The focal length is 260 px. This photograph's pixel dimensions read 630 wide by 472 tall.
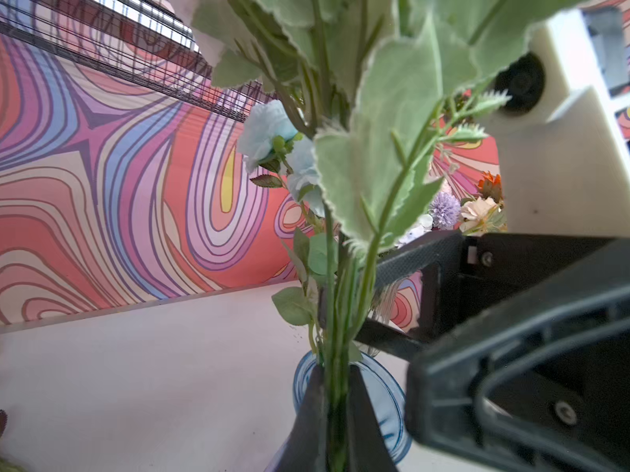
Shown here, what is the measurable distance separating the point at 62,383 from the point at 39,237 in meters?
0.205

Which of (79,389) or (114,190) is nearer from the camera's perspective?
(79,389)

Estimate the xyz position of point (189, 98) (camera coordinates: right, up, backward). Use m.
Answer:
(-0.218, 0.227, -0.477)

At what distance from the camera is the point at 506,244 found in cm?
10.8

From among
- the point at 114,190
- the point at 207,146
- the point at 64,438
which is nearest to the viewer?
the point at 64,438

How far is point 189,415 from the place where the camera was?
0.382 metres

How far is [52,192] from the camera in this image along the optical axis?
417mm

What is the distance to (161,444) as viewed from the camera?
0.343 metres

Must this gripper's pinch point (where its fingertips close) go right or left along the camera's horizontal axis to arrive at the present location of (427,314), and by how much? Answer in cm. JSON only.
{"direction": "right", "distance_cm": 5.0}

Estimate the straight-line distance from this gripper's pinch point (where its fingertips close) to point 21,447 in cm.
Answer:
41.4

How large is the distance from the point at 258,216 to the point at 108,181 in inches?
11.55

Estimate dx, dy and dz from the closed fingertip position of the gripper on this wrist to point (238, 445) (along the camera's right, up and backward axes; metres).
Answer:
(-0.107, -0.213, -0.271)

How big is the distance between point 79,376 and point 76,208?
23.3 cm

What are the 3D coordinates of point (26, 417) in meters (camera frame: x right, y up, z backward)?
(-0.331, -0.195, -0.333)

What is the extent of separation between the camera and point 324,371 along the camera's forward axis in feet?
0.289

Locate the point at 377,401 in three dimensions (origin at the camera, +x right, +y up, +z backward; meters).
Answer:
(0.061, -0.147, -0.249)

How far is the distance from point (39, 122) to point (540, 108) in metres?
0.548

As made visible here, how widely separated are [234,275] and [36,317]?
335mm

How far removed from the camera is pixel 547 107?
9.1 centimetres

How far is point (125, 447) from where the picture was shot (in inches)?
13.05

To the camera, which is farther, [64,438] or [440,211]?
[440,211]

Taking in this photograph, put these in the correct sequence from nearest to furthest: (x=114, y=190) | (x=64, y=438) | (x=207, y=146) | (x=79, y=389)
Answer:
(x=64, y=438) < (x=79, y=389) < (x=114, y=190) < (x=207, y=146)

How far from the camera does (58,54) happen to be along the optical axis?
1.204 feet

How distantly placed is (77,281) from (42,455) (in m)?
0.255

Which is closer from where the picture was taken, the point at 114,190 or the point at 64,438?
the point at 64,438

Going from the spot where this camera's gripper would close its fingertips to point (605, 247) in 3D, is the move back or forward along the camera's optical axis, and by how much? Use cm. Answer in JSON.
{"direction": "back", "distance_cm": 2.9}

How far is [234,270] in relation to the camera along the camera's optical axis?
0.683 meters
